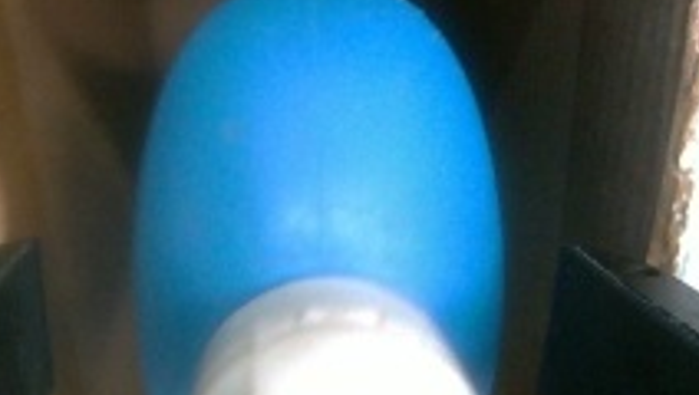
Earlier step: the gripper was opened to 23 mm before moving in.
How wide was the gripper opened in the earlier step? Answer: It was opened to 23 mm.
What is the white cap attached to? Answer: The white cap is on the blue bottle.
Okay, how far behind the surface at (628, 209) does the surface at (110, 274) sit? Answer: About 56 millimetres
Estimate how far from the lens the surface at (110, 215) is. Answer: About 157 millimetres
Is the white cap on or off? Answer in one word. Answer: On
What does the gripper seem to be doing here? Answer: It seems to be reaching down to pick up a blue bottle.
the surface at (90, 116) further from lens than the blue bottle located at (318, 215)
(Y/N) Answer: Y
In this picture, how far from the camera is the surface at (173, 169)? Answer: About 83 millimetres
